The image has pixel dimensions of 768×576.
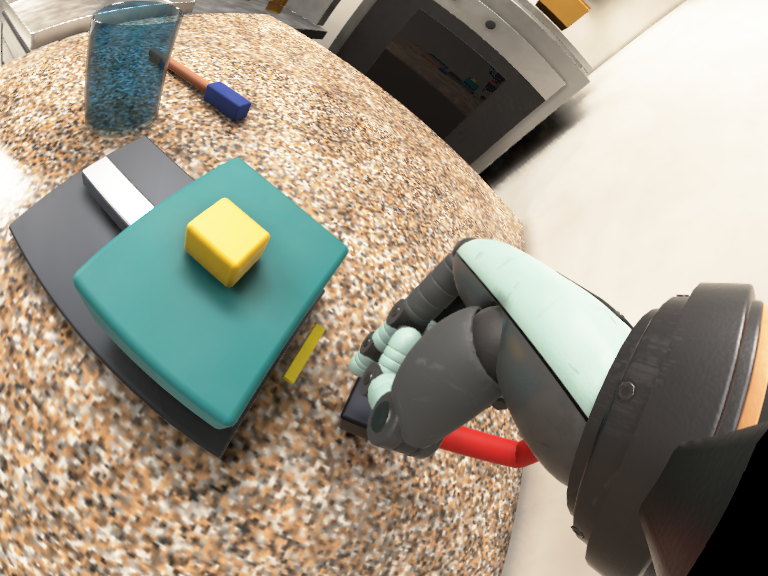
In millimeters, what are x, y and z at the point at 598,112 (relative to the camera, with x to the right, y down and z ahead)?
(827, -677, 794)

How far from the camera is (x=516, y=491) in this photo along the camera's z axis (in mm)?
308

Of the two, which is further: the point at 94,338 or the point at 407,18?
the point at 407,18

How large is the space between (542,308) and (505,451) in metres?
0.18

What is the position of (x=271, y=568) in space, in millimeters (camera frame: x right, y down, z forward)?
(-81, 202, 135)

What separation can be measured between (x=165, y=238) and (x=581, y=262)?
2.100 ft

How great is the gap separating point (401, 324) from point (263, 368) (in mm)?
70

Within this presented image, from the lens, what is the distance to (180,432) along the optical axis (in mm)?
153

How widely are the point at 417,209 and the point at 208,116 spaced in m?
0.34

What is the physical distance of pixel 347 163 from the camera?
0.41 meters

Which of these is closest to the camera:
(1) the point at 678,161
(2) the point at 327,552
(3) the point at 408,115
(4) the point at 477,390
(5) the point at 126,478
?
(4) the point at 477,390

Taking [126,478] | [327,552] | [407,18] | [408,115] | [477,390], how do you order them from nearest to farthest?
[477,390] → [126,478] → [327,552] → [408,115] → [407,18]

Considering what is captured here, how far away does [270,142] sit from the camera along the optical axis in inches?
13.19

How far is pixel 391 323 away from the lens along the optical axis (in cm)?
14.2

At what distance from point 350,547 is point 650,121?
1073 mm

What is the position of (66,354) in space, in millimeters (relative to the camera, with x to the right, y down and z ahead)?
(-221, 46, 118)

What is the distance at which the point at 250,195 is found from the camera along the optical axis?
171 millimetres

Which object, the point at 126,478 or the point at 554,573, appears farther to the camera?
the point at 554,573

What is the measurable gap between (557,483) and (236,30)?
1015mm

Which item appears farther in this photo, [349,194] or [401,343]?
[349,194]

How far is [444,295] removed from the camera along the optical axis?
5.15 inches

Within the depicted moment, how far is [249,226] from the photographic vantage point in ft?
0.44

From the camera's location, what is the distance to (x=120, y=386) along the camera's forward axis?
139mm
